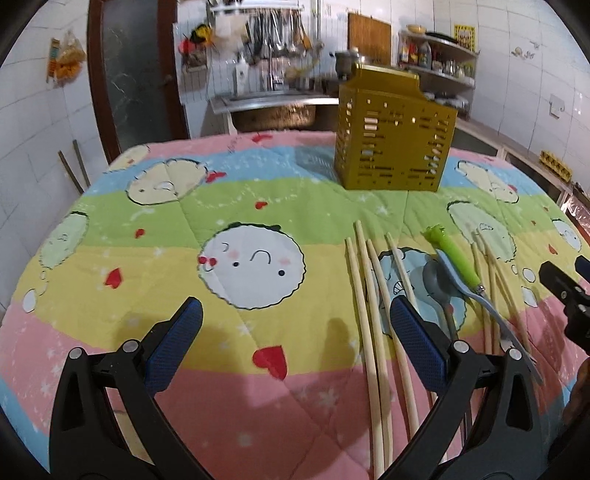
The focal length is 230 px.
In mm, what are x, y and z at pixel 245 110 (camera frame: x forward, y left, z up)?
(953, 238, 590)

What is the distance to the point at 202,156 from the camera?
1.191 feet

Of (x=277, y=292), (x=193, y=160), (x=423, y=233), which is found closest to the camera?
(x=277, y=292)

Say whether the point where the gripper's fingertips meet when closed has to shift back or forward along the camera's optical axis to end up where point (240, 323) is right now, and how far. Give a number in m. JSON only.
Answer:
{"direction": "forward", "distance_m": 0.019}

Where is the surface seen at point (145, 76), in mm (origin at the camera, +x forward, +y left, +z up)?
(946, 951, 1011)

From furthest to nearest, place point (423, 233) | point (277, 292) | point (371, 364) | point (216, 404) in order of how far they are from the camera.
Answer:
1. point (423, 233)
2. point (277, 292)
3. point (371, 364)
4. point (216, 404)

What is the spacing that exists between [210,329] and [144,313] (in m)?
0.060

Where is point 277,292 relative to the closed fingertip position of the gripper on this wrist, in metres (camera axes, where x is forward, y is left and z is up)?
(0.040, 0.013, -0.009)

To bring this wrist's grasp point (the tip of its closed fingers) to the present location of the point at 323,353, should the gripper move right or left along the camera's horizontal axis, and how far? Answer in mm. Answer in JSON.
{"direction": "right", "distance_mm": 19}

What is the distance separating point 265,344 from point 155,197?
9.66 inches

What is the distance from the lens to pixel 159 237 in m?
0.210

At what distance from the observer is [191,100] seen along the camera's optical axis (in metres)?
1.182

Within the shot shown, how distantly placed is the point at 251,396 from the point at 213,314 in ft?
0.218

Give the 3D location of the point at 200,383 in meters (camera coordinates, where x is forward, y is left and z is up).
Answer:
(0.113, 0.060, -0.094)

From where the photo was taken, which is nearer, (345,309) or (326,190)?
(345,309)

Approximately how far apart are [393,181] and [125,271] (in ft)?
1.091

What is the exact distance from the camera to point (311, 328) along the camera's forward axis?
148mm

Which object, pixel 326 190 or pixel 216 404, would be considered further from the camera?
pixel 326 190

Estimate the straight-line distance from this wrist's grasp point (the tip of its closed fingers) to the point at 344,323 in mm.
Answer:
49

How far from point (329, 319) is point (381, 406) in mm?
73

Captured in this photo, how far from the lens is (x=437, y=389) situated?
5.3 cm

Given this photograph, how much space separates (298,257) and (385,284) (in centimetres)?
7.7

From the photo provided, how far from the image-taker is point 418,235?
0.706 ft

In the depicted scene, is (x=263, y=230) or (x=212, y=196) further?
(x=212, y=196)

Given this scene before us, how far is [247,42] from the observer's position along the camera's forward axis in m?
1.022

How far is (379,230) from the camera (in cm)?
22.2

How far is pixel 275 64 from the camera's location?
117.4 cm
